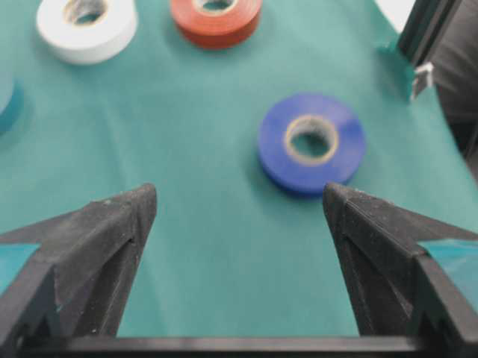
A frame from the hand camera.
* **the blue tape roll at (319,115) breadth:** 0.073 metres
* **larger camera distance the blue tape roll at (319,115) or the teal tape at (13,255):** the blue tape roll
